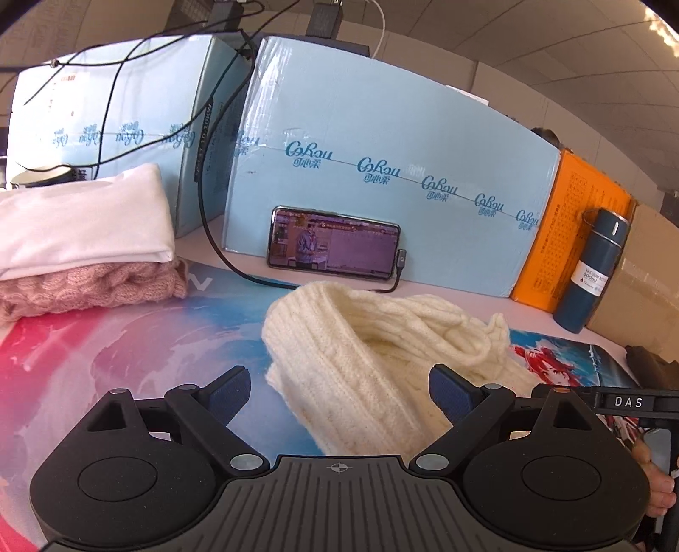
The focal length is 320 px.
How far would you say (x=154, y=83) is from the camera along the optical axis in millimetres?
294

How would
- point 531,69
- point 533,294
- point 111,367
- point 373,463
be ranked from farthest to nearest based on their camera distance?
point 531,69, point 533,294, point 111,367, point 373,463

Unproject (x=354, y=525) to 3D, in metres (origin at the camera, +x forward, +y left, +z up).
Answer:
(0.044, -0.002, -0.040)

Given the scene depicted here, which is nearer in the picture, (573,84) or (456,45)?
(573,84)

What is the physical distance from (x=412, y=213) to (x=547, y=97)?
15.399 feet

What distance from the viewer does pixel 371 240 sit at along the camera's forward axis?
1.304ft

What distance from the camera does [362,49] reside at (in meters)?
0.333

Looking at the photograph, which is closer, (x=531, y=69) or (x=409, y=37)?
(x=531, y=69)

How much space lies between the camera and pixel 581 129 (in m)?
3.178

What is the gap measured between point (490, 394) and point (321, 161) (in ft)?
1.097

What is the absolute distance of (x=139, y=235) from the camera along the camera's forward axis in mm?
203

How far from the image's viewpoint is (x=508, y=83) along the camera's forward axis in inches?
123.20

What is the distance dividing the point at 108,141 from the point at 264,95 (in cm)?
24.3

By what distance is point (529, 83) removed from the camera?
9.781 feet

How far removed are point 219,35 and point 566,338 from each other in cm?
72.1

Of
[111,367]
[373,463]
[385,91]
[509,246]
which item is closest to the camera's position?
[373,463]

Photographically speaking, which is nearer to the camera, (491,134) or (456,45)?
(491,134)

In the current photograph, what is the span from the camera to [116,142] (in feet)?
1.060

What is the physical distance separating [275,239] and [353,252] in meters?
0.098

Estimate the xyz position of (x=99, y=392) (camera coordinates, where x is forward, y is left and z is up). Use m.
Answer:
(0.146, 0.149, -0.062)

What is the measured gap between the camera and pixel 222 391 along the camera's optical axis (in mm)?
103

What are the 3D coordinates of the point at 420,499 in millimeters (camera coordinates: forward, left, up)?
(49, -15, -39)

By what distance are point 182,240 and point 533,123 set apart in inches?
184.01
